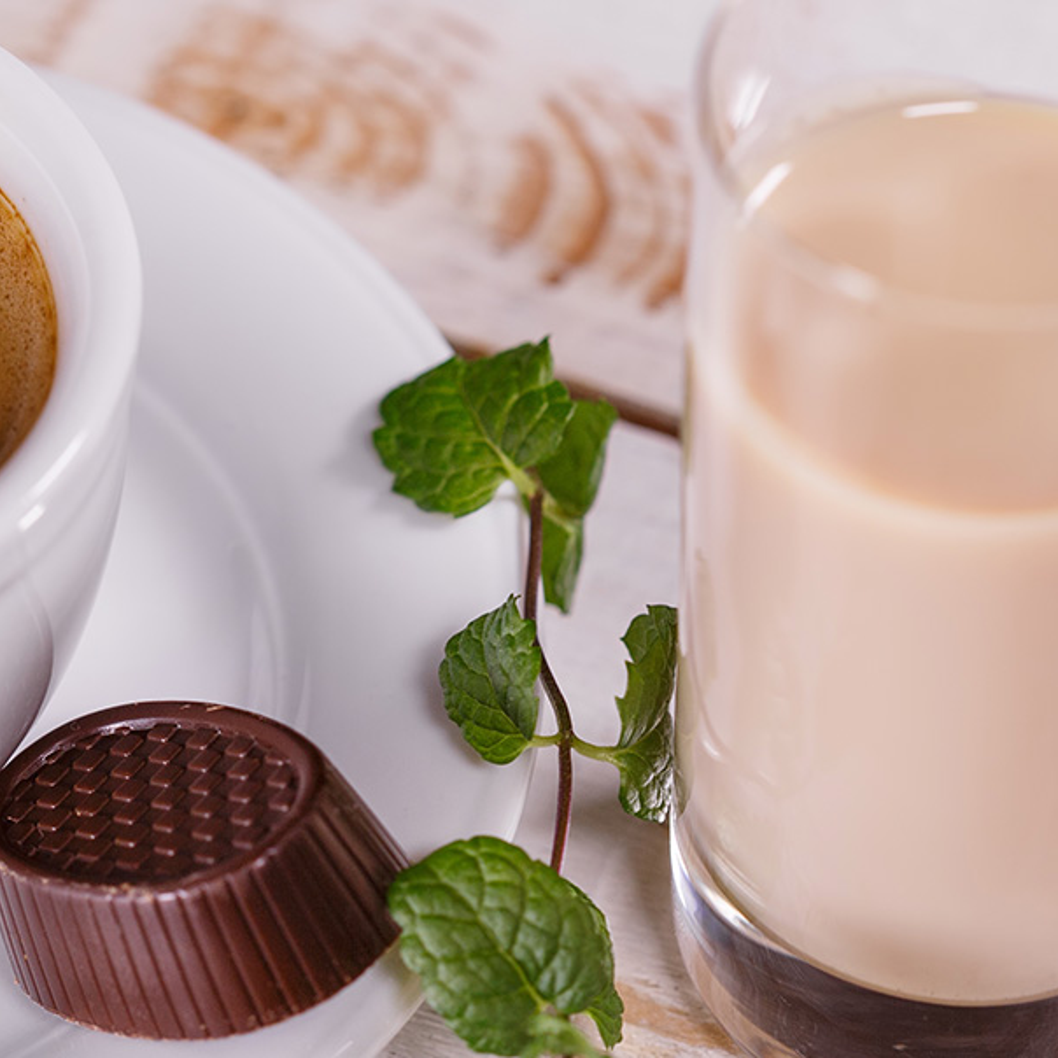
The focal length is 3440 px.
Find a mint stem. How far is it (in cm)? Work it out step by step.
Pixel: (549, 677)
Opposite edges: (535, 489), (564, 867)
Size in the image = √((564 − 535)² + (867 − 489)²) = 379 px
Real size ≈ 3.4 cm
Depth = focal length × real size / size in the image = 3440 × 3.4 / 379 = 30.9 cm
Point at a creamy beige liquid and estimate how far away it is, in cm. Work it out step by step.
Pixel: (966, 549)
Opposite edges: (952, 997), (988, 98)
Size in the image = √((988 − 952)² + (997 − 98)²) = 900 px
Real size ≈ 6.6 cm
Depth = focal length × real size / size in the image = 3440 × 6.6 / 900 = 25.2 cm
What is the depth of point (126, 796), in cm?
27.5
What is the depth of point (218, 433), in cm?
31.9
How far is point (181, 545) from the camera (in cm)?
31.4
